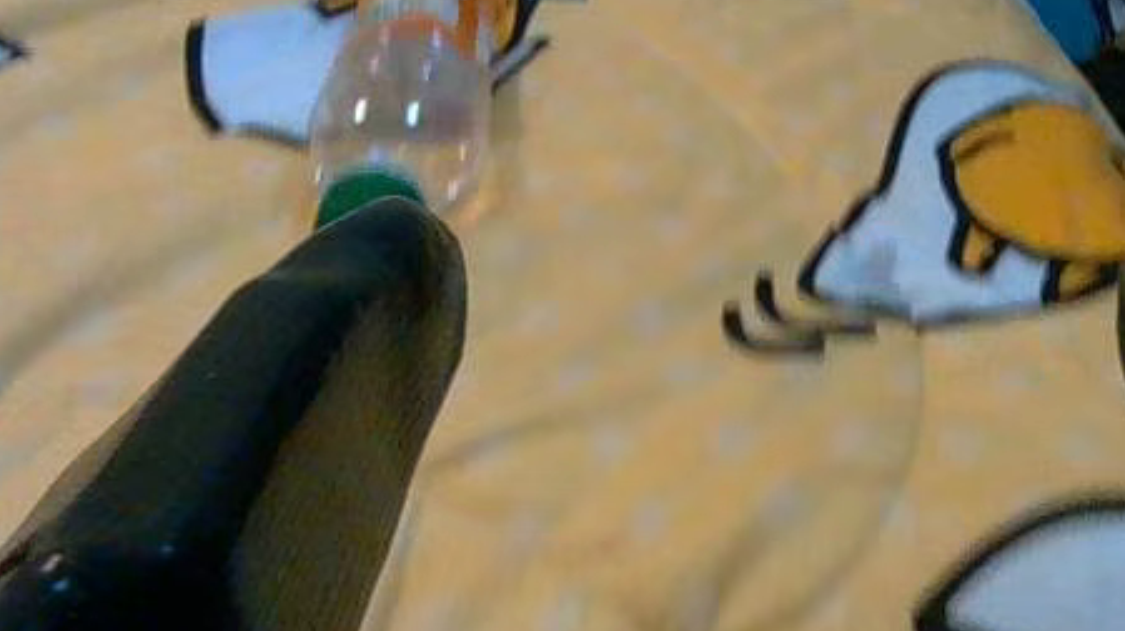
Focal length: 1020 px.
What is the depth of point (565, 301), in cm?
28.6
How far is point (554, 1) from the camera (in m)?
0.44
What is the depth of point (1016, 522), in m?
0.24
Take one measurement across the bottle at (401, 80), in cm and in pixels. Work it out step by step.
Real span ≈ 5.3 cm
Edge pixels: (330, 73), (489, 90)
Span in the image = √((489 − 330)² + (90 − 73)²) = 160 px
